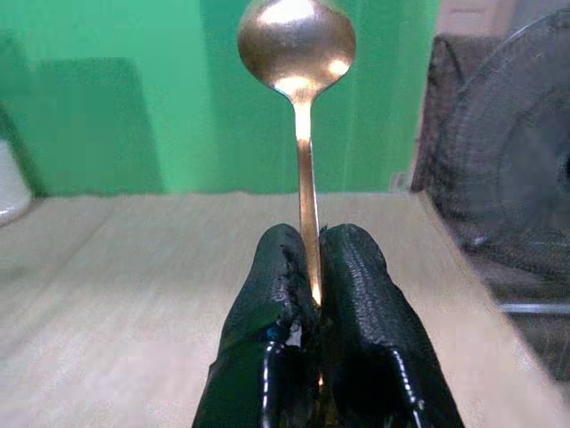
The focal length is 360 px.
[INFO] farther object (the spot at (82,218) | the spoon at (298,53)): the spot at (82,218)
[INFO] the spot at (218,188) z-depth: 0.474 m
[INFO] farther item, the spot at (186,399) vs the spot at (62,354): the spot at (62,354)
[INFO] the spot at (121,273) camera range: 0.361 m
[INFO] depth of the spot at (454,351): 0.268 m
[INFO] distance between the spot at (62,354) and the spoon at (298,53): 0.281 m
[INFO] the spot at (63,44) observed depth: 0.399 m
